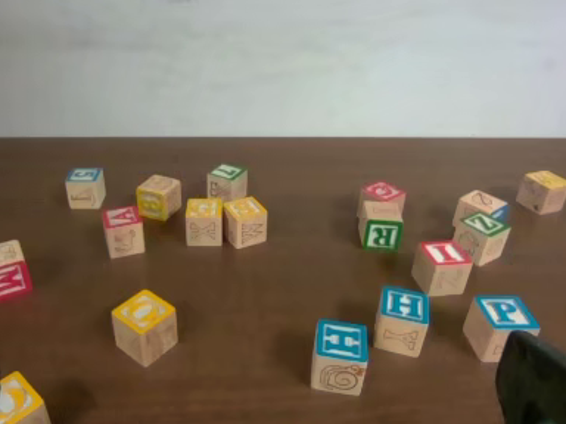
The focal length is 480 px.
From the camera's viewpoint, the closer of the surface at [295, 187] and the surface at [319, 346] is the surface at [319, 346].
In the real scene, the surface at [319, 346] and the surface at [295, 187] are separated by 9.9 in, point to point.
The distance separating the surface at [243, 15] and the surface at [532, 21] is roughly 13.4 in.
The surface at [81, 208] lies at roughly 17.8 in from the camera.
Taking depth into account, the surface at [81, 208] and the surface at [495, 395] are 16.9 in apart.
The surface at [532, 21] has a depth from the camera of 23.1 in.
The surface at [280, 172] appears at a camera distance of 21.3 in.
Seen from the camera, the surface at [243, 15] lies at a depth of 21.4 in.
